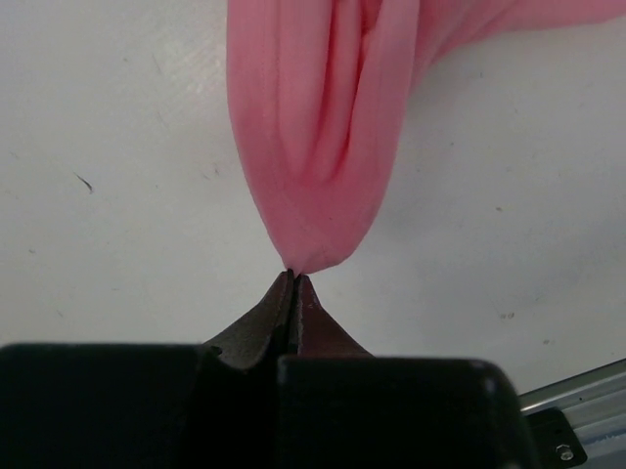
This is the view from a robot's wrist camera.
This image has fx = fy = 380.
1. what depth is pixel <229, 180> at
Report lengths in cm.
21.9cm
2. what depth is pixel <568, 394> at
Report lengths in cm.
29.5cm
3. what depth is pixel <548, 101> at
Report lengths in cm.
19.1cm
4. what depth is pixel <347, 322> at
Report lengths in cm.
26.9cm
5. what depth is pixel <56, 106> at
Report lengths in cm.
20.1cm
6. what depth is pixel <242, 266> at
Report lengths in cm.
24.8cm
